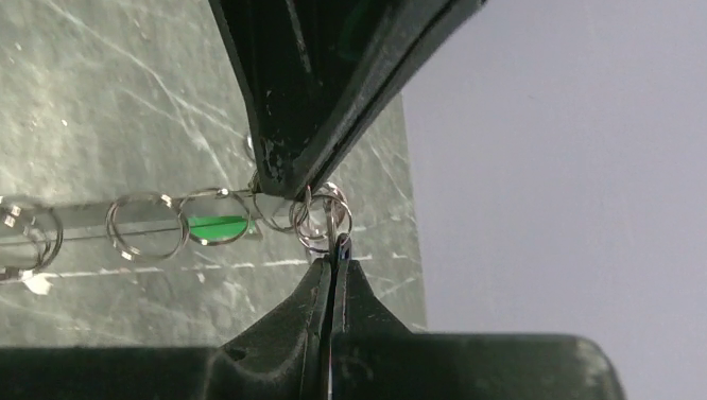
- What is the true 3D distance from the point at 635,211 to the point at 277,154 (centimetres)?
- 62.2cm or so.
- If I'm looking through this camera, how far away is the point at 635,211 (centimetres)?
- Close to 60.9cm.
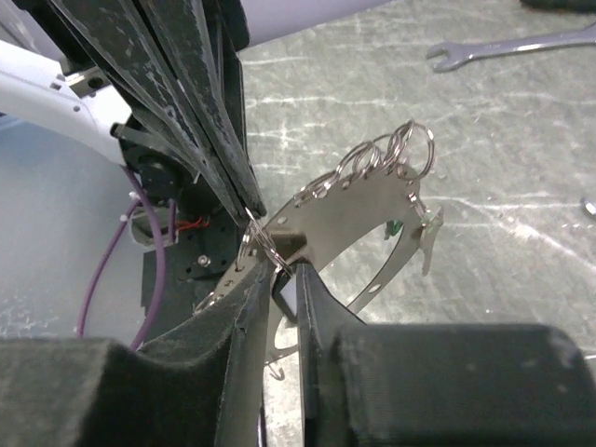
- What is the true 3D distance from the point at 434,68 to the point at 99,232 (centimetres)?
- 45.6cm or so.
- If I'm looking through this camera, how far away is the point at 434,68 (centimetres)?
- Close to 48.5cm.
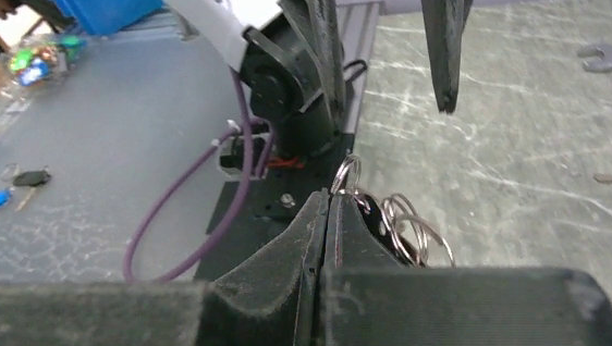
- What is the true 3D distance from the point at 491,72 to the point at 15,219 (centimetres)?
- 55.5cm or so.
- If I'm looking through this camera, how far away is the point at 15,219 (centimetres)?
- Close to 55.2cm.
